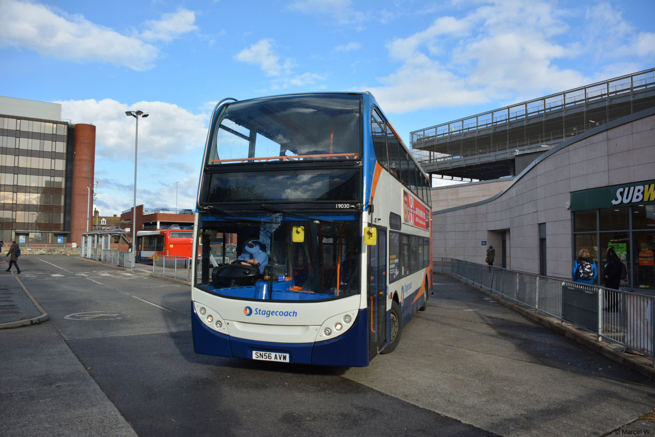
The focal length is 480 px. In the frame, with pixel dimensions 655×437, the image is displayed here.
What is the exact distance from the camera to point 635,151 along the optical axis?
49.6 feet

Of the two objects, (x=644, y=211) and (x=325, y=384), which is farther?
(x=644, y=211)

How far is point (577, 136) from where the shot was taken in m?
17.9

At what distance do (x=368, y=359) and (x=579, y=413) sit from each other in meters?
2.50

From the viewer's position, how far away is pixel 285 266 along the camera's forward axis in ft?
21.6

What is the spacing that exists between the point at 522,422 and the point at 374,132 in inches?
168

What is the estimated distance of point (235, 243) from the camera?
23.3ft

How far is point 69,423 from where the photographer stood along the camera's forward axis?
15.9 feet

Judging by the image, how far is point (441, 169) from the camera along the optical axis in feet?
170

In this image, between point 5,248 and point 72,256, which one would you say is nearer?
point 72,256

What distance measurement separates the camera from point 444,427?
16.2 feet

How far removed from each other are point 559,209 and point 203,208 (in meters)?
16.8

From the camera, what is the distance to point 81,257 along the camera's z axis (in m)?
51.1

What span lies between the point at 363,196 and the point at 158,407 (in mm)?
3525

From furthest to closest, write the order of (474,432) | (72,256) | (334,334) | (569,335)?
1. (72,256)
2. (569,335)
3. (334,334)
4. (474,432)

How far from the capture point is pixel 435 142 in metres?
54.5

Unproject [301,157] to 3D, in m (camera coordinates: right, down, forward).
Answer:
(-0.37, -0.85, 6.69)

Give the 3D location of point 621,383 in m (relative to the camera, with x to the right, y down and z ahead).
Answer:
(4.13, 2.32, 6.71)

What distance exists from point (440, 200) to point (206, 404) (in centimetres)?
3891

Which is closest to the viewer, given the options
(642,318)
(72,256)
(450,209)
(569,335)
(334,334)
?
(334,334)

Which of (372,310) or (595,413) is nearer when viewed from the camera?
(595,413)

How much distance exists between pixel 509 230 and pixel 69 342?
87.5 ft

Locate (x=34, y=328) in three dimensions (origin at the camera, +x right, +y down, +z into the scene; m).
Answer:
(-6.31, 2.36, 10.32)
